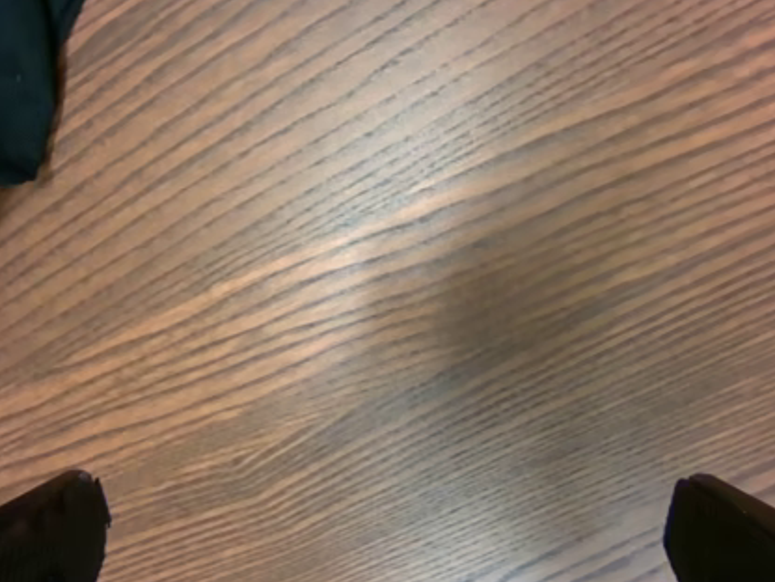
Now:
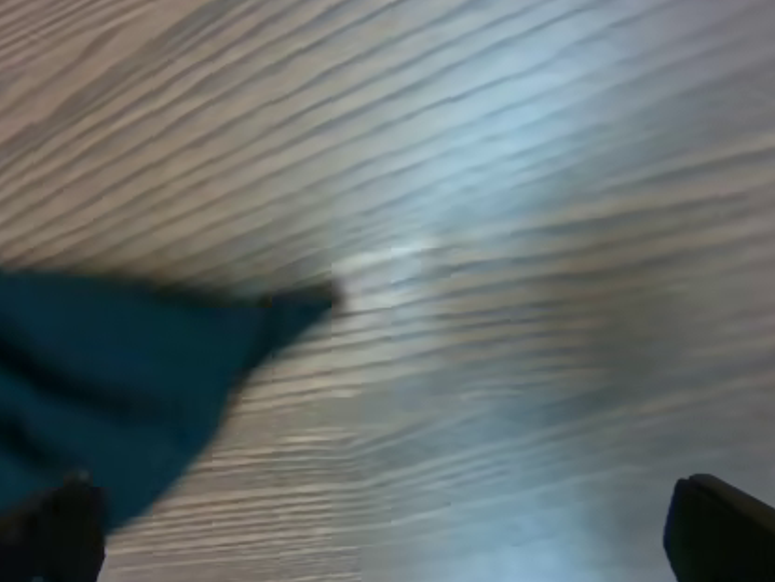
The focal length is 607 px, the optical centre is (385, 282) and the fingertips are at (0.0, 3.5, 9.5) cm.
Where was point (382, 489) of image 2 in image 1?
[279, 498]
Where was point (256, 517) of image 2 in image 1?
[166, 553]
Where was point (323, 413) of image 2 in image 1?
[214, 437]
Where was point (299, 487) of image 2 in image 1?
[202, 514]
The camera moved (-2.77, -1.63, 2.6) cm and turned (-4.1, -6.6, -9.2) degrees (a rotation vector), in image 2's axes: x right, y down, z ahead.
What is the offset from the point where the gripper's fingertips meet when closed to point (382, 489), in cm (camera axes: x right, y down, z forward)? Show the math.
Match in image 1: (279, 498)
Lens distortion: small
Without the rotation = (279, 498) rotated by (4.1, 6.6, 9.2) degrees = (323, 434)
Shift in x = 323 - 382 = -59 px
Pixels from centre = 323 - 385 = -62 px
Depth = (focal length · move right - pixels from centre · move ahead) / shift = (607 · (-2.77) - (-62) · 2.6) / (-59) = (-1681.39 - (-161.2)) / (-59) = -1520.19 / (-59) = 25.8 cm
Right of the camera = (x - centre x) · depth / focal length = (382 - 385) · 25.8 / 607 = -0.1 cm
Down from the camera = (y - centre y) · depth / focal length = (489 - 282) · 25.8 / 607 = 8.8 cm
From the fingertips = (right, down, depth) - fingertips = (-0.1, 8.8, 25.8) - (0.0, 3.5, 9.5) = (-0.1, 5.3, 16.3) cm
If I closed now, would that point be between the fingertips? no
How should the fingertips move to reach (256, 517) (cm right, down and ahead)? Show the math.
Match in image 1: (166, 553)
Lens distortion: small
Without the rotation = (166, 553) rotated by (4.1, 6.6, 9.2) degrees = (212, 464)
Shift in y = 464 - 517 = -53 px
Pixels from centre = 464 - 282 = 182 px
Depth = (focal length · move down - pixels from centre · move ahead) / shift = (607 · (-1.63) - 182 · 2.6) / (-53) = (-989.41 - 473.2) / (-53) = -1462.61 / (-53) = 27.6 cm
Right of the camera = (x - centre x) · depth / focal length = (256 - 385) · 27.6 / 607 = -5.9 cm
Down from the camera = (y - centre y) · depth / focal length = (517 - 282) · 27.6 / 607 = 10.7 cm
From the fingertips = (right, down, depth) - fingertips = (-5.9, 10.7, 27.6) - (0.0, 3.5, 9.5) = (-5.9, 7.2, 18.1) cm
If I closed now, would that point be between the fingertips? no
